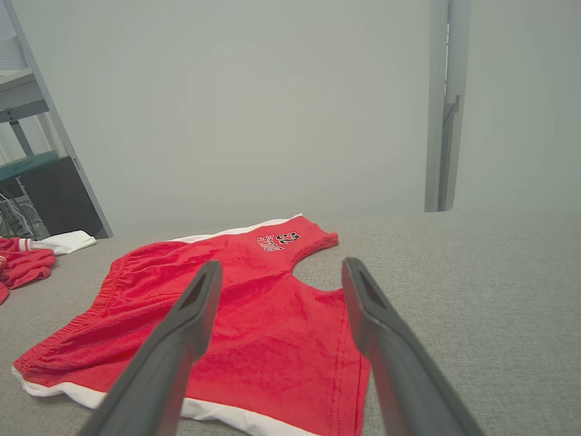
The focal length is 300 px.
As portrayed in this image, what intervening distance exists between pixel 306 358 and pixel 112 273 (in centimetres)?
25.5

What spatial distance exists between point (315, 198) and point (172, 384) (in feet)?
2.37

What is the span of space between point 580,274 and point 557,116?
1.635 feet

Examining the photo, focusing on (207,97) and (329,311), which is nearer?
(329,311)

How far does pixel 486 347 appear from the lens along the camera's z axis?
223mm

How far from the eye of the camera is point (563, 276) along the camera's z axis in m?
0.28

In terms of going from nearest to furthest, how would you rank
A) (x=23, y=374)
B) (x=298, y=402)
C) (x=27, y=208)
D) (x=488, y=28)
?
(x=298, y=402) < (x=23, y=374) < (x=488, y=28) < (x=27, y=208)

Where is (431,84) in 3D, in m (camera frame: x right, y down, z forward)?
(0.288, -0.272, 0.645)

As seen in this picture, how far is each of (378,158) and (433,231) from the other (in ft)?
1.15

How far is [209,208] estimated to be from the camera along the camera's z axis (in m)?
0.84

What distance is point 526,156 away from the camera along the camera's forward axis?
0.67m

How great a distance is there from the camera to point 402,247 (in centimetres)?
37.0

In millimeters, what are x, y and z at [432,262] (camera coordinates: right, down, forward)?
(154, 49, 330)

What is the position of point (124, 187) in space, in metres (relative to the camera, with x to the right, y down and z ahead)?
(-0.480, -0.088, 0.856)

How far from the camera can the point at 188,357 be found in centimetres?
7.5

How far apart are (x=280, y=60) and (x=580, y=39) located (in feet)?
1.84

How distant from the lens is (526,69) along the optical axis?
1.984 feet

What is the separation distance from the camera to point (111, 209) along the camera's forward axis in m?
0.90

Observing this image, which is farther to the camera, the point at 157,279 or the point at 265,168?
the point at 265,168

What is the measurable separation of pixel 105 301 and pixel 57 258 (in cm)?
31.0

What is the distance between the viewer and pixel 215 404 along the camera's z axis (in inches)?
7.81

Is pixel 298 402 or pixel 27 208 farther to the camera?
pixel 27 208

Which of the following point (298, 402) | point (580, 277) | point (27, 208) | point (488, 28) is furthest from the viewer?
point (27, 208)
